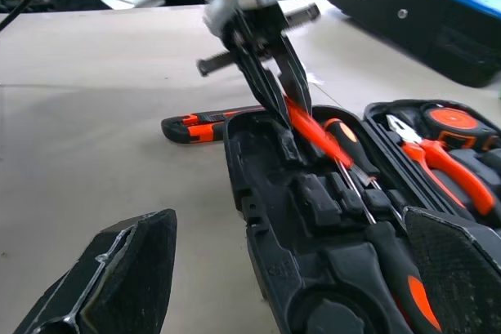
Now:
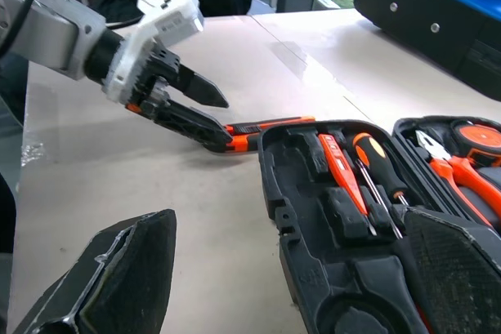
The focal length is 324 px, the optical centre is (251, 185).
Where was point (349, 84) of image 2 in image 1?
[319, 71]
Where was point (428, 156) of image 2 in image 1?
[400, 140]
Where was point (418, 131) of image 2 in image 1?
[388, 116]
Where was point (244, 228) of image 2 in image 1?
[210, 220]
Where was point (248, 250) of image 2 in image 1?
[213, 244]
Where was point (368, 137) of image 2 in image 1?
[338, 122]
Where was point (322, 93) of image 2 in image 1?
hidden
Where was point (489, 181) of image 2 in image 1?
[461, 163]
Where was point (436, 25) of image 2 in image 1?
[404, 11]
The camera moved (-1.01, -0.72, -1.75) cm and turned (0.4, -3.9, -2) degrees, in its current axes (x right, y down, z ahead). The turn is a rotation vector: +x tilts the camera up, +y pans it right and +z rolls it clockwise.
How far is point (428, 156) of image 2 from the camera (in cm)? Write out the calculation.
In image 1: (400, 140)
Lens distortion: small
Without the rotation = (400, 140) rotated by (-0.4, 3.9, 2) degrees = (429, 147)
Parallax in y = 147 − 156 = -9 px, too small to triangulate
Estimated depth ≈ 30.9 cm
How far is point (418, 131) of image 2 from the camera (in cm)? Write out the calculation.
In image 1: (388, 116)
Lens distortion: small
Without the rotation = (388, 116) rotated by (-0.4, 3.9, 2) degrees = (417, 122)
Parallax in y = 122 − 131 = -9 px, too small to triangulate
Estimated depth ≈ 33.3 cm
